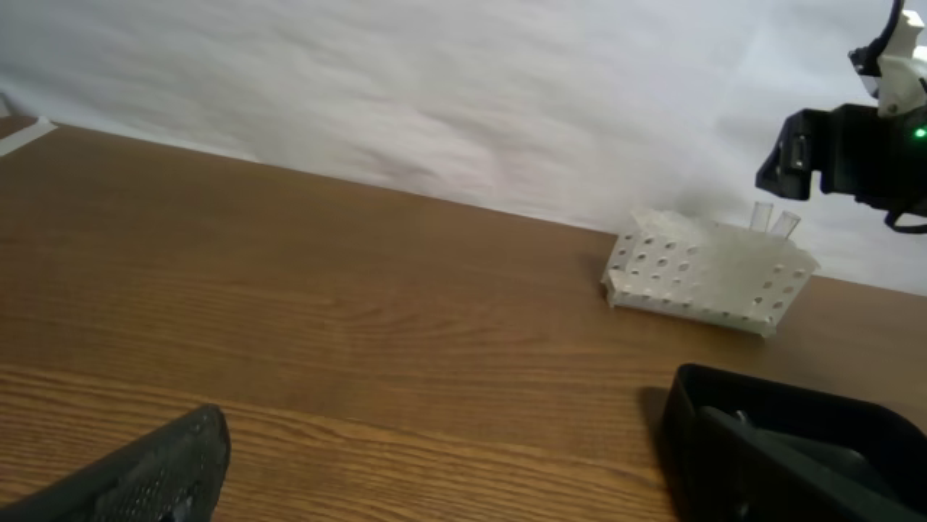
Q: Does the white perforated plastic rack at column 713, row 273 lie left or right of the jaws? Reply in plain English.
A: The answer is right.
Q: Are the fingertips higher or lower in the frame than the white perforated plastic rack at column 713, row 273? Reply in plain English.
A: In the frame, the fingertips appear lower than the white perforated plastic rack at column 713, row 273.
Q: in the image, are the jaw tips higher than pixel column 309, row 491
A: Yes.
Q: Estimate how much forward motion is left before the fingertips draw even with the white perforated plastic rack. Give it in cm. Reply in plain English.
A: 35.2 centimetres in the pointing direction.
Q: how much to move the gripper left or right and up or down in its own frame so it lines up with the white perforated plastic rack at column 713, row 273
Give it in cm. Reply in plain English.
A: Go 23.4 centimetres right and 14.2 centimetres down.
